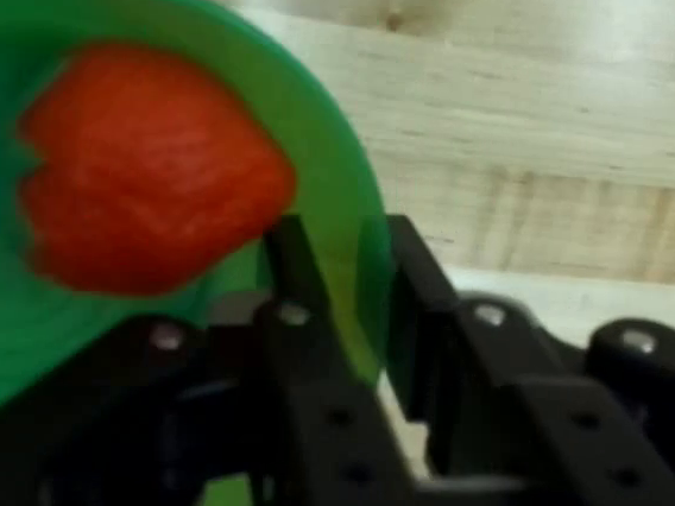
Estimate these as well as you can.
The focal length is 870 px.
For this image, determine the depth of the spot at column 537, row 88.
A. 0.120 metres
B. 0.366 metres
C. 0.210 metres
C
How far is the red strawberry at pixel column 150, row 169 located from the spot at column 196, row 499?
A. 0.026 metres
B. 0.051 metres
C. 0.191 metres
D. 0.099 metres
B
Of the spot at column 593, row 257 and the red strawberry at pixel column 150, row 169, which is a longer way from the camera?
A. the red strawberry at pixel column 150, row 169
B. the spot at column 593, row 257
B
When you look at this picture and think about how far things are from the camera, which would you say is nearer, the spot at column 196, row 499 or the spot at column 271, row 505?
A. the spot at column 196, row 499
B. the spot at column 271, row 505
B
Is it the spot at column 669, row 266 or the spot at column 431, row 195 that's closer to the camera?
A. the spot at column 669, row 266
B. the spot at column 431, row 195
B
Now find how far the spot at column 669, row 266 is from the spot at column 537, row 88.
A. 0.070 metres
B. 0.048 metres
A
